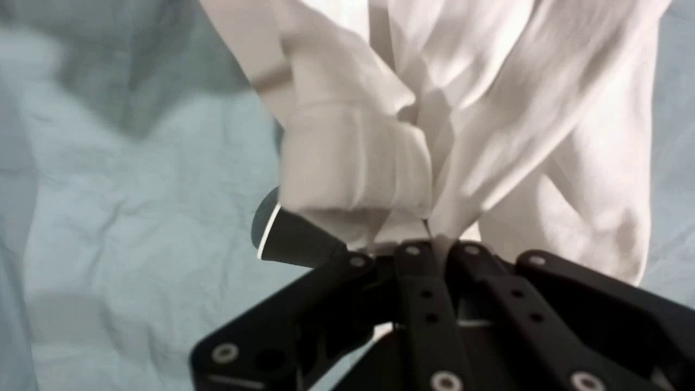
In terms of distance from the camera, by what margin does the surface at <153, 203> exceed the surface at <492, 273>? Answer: The distance from the camera to the surface at <153, 203> exceeds that to the surface at <492, 273> by 28.6 centimeters.
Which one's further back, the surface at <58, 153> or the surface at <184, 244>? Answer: Out of the surface at <58, 153> and the surface at <184, 244>, the one further from the camera is the surface at <184, 244>.
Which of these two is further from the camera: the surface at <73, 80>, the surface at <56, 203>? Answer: Ranking the surface at <73, 80> and the surface at <56, 203> by depth, the farther comes out as the surface at <56, 203>.
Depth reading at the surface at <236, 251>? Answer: The camera sees the surface at <236, 251> at a depth of 45.0 centimeters.
